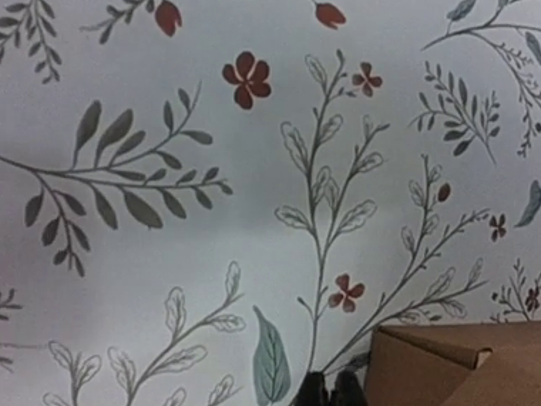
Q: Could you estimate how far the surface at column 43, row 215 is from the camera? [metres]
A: 0.124 m.
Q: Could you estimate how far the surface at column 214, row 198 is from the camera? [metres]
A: 0.145 m.
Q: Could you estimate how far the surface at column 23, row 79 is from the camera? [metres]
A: 0.119 m.
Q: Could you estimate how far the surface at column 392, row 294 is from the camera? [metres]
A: 0.175 m.
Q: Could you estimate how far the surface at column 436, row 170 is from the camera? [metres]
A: 0.182 m.
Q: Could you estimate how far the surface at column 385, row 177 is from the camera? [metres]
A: 0.171 m.
